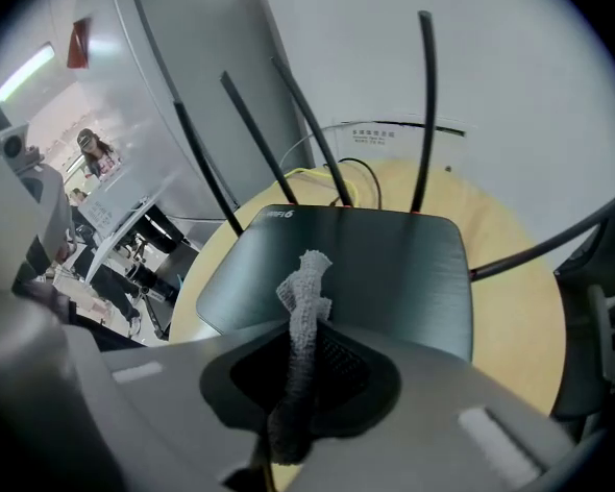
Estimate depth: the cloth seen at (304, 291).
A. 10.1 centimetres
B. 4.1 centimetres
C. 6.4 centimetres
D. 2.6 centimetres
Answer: A. 10.1 centimetres
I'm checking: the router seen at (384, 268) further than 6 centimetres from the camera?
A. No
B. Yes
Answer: B. Yes
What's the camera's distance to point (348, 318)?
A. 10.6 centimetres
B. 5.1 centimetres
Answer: A. 10.6 centimetres
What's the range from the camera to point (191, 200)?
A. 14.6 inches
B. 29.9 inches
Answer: A. 14.6 inches
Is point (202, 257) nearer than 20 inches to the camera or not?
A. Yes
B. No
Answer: A. Yes
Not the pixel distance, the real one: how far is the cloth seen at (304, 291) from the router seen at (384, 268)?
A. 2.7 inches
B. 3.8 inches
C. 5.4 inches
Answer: A. 2.7 inches
